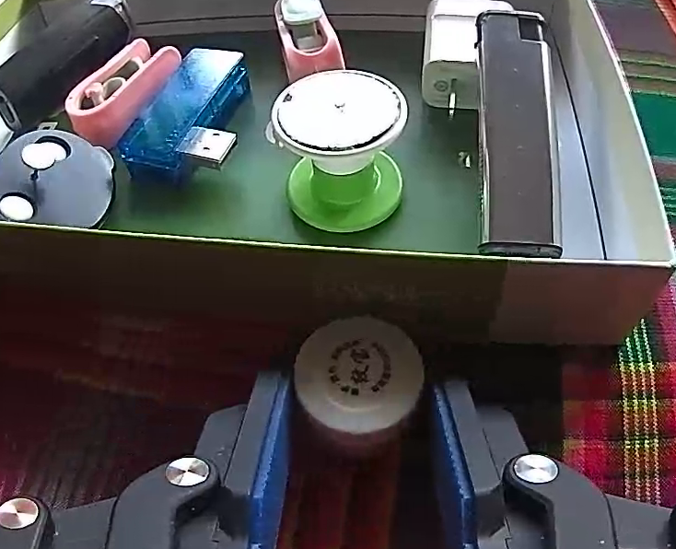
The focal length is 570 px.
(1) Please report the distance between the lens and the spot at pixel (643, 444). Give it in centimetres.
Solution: approximately 11.7 cm
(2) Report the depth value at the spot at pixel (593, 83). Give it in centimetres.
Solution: approximately 15.7 cm
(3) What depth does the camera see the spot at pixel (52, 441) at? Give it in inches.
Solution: approximately 5.1 in
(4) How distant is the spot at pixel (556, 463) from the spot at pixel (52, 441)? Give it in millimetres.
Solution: approximately 118 mm
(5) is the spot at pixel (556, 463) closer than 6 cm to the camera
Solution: no
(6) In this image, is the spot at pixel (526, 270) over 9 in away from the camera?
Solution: no
